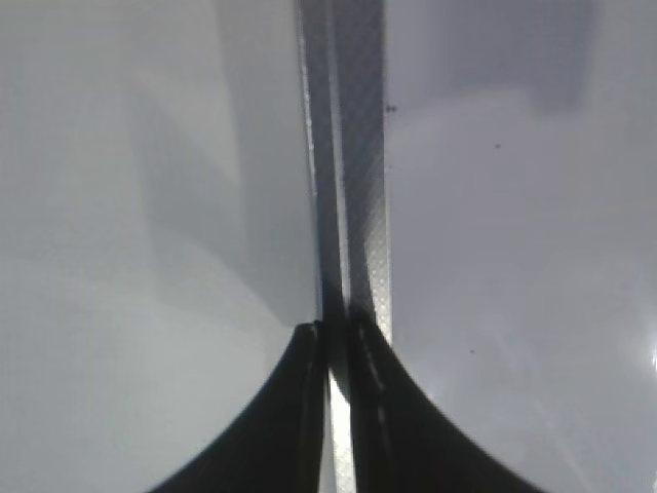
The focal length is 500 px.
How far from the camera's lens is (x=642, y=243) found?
0.525 feet

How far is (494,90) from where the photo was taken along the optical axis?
138 millimetres

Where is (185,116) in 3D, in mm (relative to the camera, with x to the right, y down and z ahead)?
(-39, -31, 138)

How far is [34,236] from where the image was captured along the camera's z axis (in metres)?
0.148

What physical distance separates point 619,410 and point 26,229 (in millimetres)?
208

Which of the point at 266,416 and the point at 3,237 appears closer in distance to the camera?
the point at 266,416

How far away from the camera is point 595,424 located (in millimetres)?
188

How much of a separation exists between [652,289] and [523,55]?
0.090 meters

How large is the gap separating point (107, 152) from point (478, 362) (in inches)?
5.28

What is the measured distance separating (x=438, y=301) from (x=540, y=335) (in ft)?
0.127

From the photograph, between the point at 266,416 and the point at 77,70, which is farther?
the point at 77,70

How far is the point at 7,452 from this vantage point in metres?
0.179

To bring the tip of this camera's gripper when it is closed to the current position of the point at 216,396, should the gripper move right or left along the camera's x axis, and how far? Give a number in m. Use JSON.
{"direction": "left", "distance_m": 0.041}

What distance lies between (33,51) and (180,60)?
0.120ft

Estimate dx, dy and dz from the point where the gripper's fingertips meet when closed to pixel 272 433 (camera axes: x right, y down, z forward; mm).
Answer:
(-11, -5, -45)

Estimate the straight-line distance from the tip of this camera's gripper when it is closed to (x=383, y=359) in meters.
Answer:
0.026

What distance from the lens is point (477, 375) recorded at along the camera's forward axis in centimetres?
17.4

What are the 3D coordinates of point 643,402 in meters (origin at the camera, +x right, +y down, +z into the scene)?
(0.115, 0.063, 0.185)

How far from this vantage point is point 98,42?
0.129 metres

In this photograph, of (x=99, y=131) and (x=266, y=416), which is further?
(x=99, y=131)

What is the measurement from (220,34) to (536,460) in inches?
7.25

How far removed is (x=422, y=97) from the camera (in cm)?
13.7

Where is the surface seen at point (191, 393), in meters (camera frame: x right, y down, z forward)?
(-0.046, 0.055, 0.171)

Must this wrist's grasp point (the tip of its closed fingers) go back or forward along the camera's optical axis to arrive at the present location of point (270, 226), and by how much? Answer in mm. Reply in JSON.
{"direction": "forward", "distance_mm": 31}

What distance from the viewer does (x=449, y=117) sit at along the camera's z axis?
0.140 metres
